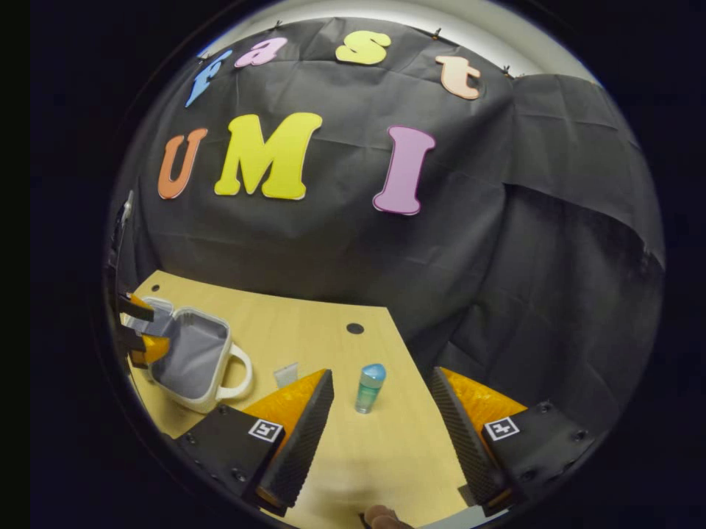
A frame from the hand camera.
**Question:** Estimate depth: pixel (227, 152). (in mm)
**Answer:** 645 mm.

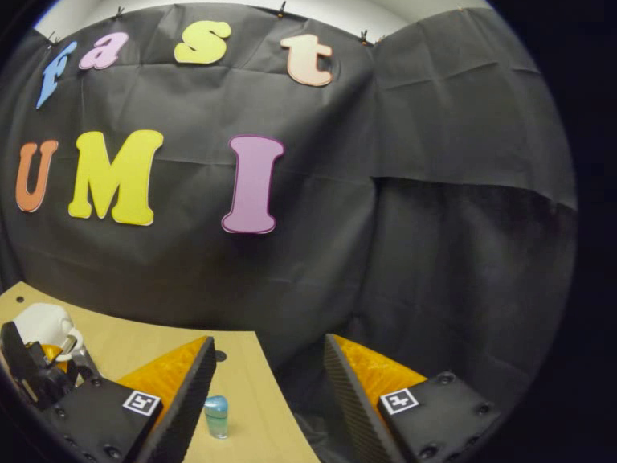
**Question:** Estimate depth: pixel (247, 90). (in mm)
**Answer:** 708 mm.

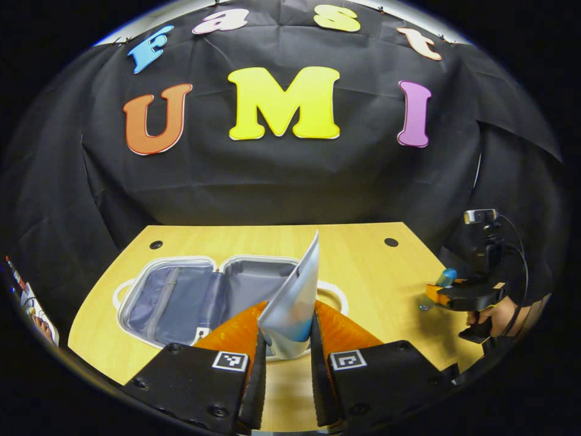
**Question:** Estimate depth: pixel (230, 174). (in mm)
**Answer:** 581 mm.

